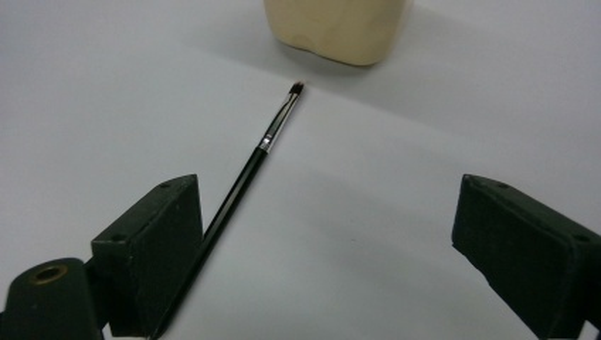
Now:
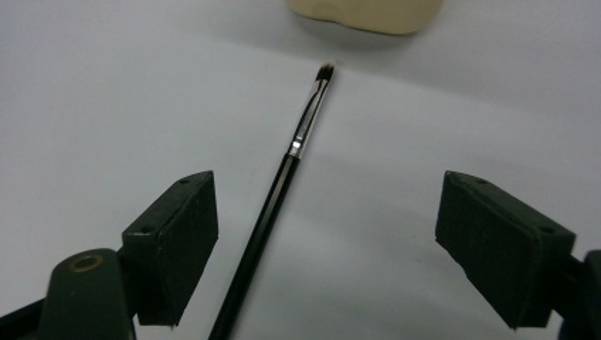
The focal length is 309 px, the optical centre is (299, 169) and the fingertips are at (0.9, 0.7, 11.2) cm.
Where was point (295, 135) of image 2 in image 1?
[265, 134]
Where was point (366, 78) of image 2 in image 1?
[330, 97]
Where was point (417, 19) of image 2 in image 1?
[371, 53]
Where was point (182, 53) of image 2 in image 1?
[181, 61]
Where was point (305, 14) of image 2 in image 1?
[286, 43]
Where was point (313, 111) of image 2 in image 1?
[283, 117]
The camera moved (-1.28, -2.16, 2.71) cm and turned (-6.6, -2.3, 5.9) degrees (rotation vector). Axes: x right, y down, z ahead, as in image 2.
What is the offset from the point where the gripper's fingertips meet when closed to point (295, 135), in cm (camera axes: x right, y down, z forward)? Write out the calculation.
Same point in image 1: (265, 134)
Lens distortion: small
Without the rotation = (265, 134) rotated by (6.6, 2.3, -5.9) degrees = (272, 101)
Parallax in y = 101 - 135 = -34 px
Pixels from centre = 101 - 169 = -68 px
Depth = (focal length × move down - pixels from centre × move ahead) / parallax = (309 × (-2.16) - (-68) × 2.71) / (-34) = (-667.44 - (-184.28)) / (-34) = -483.16 / (-34) = 14.2 cm
Right of the camera = (x - centre x) × depth / focal length = (295 - 299) × 14.2 / 309 = -0.2 cm
Down from the camera = (y - centre y) × depth / focal length = (135 - 169) × 14.2 / 309 = -1.6 cm
Offset = (right, down, depth) - fingertips = (-0.2, -1.6, 14.2) - (0.9, 0.7, 11.2) = (-1.1, -2.3, 3.0) cm
Between the fingers? no
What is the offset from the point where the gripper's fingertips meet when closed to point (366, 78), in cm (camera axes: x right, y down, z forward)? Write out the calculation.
Same point in image 1: (330, 97)
Lens distortion: small
Without the rotation = (330, 97) rotated by (6.6, 2.3, -5.9) degrees = (334, 54)
Parallax in x = 334 - 366 = -32 px
Pixels from centre = 334 - 299 = 35 px
Depth = (focal length × move right - pixels from centre × move ahead) / parallax = (309 × (-1.28) - 35 × 2.71) / (-32) = (-395.52 - 94.85) / (-32) = -490.37 / (-32) = 15.3 cm
Right of the camera = (x - centre x) × depth / focal length = (366 - 299) × 15.3 / 309 = 3.3 cm
Down from the camera = (y - centre y) × depth / focal length = (78 - 169) × 15.3 / 309 = -4.5 cm
Offset = (right, down, depth) - fingertips = (3.3, -4.5, 15.3) - (0.9, 0.7, 11.2) = (2.4, -5.2, 4.1) cm
Between the fingers? no
